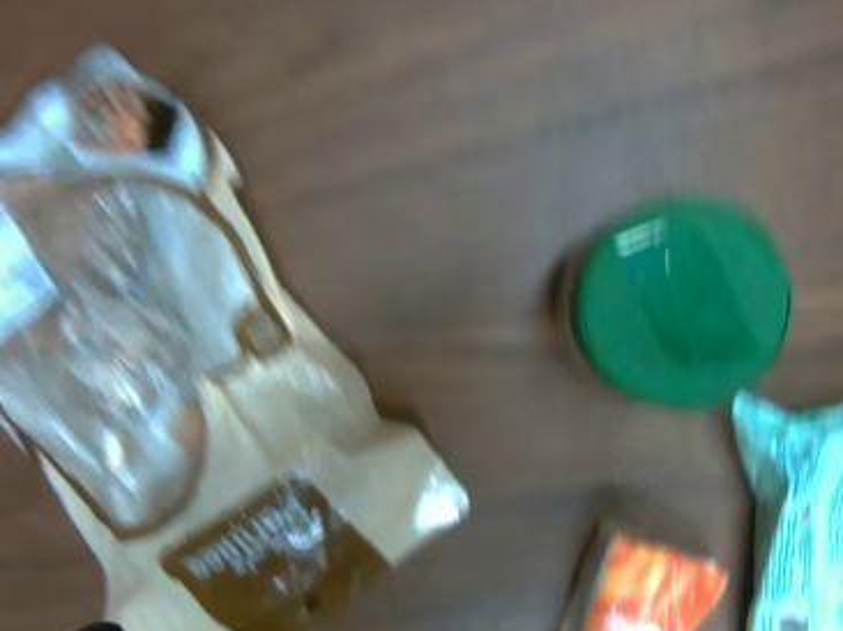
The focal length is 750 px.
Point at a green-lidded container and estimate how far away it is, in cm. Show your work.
Position in the image: (682, 291)
Opposite edges: (567, 302), (788, 302)
Size in pixels = 788 - 567 = 221 px
True size ≈ 6.7 cm
Distance from the camera = focal length · true size / size in pixels = 750 · 6.7 / 221 = 22.7 cm
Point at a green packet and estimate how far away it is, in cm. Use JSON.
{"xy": [830, 459], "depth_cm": 28.0}
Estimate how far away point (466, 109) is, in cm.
29.7
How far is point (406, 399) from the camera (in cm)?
31.2
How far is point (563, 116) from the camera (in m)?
0.30
